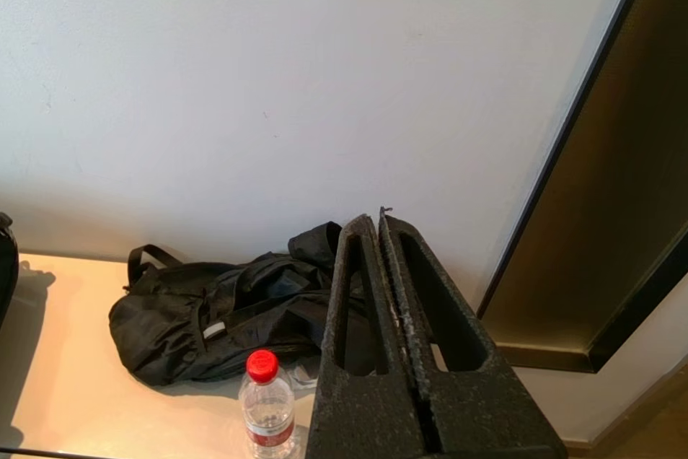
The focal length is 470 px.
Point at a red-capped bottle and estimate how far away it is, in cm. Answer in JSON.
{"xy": [267, 405], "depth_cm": 52.4}
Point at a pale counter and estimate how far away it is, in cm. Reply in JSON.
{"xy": [65, 392], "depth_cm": 70.2}
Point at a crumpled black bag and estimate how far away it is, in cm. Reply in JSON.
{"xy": [209, 320], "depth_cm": 70.0}
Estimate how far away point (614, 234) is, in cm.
73.5
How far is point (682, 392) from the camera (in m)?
1.020
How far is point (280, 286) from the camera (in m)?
0.707
